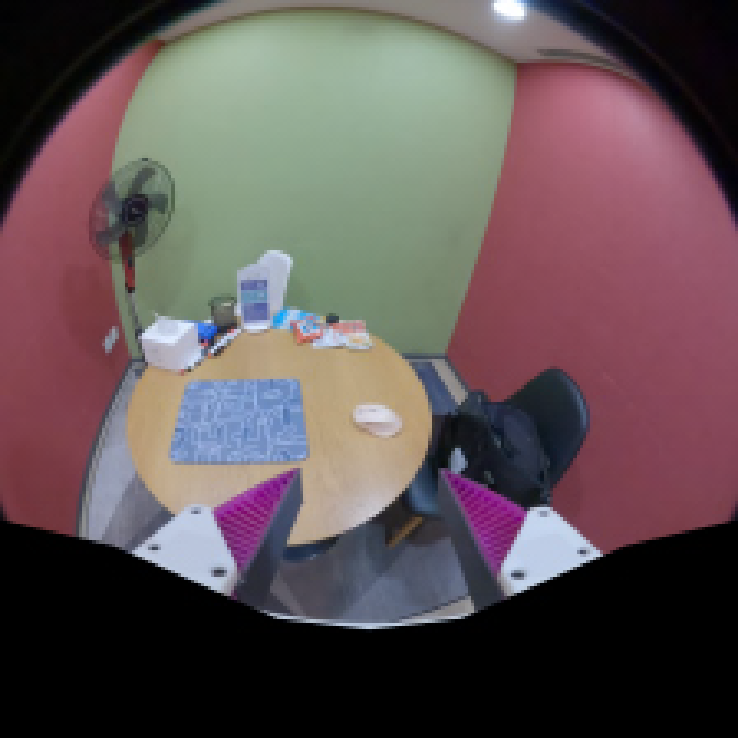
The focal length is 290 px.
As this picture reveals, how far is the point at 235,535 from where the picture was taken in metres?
0.086

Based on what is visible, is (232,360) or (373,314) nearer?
(232,360)

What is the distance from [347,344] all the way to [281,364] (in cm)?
21.9

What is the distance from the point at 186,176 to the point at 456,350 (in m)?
2.153

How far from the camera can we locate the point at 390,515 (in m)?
1.183

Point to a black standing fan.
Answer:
(133,219)

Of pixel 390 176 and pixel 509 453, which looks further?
pixel 390 176

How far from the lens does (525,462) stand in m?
0.706

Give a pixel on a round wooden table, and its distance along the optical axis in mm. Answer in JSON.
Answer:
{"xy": [331, 446], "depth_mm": 580}

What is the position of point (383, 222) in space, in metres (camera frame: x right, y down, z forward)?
(0.082, -0.834, 1.505)

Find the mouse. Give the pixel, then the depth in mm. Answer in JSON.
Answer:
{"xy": [383, 423], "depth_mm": 632}

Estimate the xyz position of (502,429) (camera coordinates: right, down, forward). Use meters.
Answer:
(0.430, 0.200, 0.849)

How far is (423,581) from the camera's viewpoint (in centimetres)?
93.3

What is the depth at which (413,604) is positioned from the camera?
841 millimetres

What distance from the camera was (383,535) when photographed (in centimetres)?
110.0

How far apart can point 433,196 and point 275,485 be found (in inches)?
68.98

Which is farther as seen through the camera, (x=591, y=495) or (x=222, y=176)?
(x=222, y=176)

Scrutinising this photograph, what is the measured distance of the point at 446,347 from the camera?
2.233m

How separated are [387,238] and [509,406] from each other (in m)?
1.196

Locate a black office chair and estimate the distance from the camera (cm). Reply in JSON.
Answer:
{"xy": [561, 413], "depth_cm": 78.3}

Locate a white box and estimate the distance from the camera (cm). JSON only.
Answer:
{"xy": [169, 340], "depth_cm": 61.0}

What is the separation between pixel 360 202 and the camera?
1.401 metres

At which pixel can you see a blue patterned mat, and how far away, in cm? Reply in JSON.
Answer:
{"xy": [238, 420], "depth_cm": 57.9}
